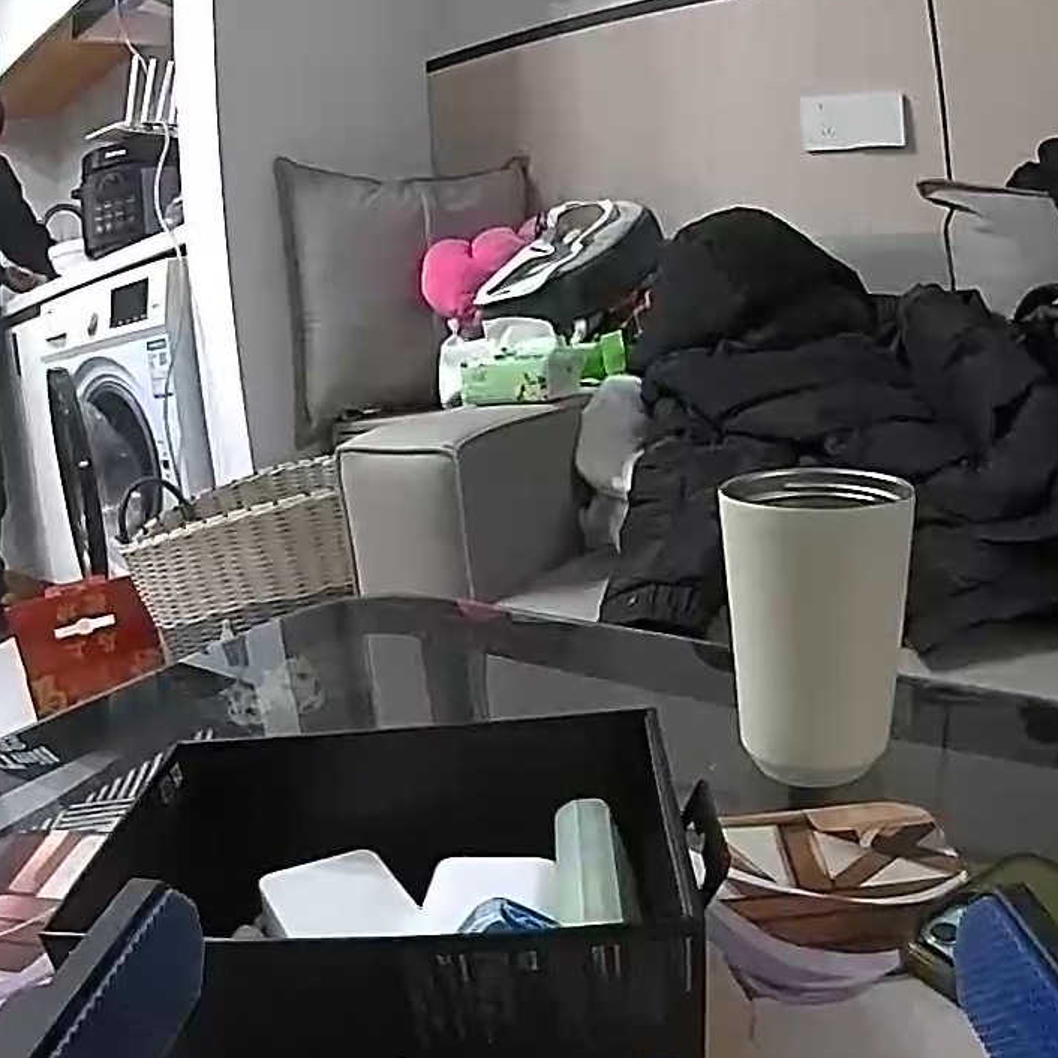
[request] If the pale green tube is pushed straight away from the cream tumbler, which way does the pale green tube slide in the image, left or right?
[reply] left
[request] Someone directly behind the camera, looking where it looks, wants to face the cream tumbler. Should they turn right or left?
[reply] right
